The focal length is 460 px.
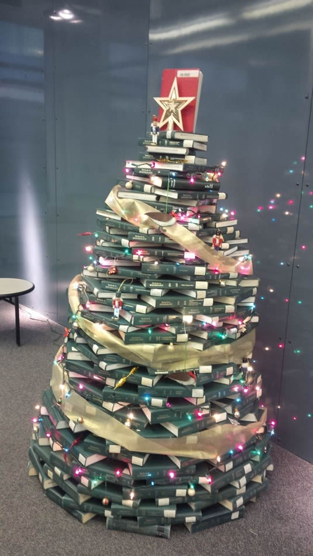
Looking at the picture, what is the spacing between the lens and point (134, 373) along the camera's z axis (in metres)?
1.83

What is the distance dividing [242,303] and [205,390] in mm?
417

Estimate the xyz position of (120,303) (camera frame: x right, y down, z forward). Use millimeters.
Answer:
(-143, 103, 1832)

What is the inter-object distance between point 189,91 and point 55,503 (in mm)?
1828

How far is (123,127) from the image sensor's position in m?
3.14

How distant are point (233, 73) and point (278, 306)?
48.4 inches

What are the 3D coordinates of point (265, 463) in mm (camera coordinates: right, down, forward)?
(489, 830, 2078)

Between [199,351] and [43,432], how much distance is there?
0.89 m

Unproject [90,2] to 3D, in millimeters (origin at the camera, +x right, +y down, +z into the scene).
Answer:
(-454, -1894, 3191)

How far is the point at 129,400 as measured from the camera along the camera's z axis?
182 centimetres

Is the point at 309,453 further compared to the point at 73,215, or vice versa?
the point at 73,215

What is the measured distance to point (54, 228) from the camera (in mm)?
3943

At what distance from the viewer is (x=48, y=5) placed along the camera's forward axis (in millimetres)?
3537

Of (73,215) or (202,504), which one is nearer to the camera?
(202,504)

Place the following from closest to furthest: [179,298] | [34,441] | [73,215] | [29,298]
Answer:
[179,298], [34,441], [73,215], [29,298]

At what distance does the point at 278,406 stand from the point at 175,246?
1.16 metres

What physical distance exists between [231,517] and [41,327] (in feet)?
8.30

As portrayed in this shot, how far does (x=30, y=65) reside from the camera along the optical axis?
3818 millimetres

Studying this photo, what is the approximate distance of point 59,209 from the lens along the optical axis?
12.6 ft

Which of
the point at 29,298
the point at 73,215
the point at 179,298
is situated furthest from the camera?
the point at 29,298

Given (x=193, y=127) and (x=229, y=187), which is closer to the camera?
(x=193, y=127)

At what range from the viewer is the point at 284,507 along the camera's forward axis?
2.05m

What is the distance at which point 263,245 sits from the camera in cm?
241
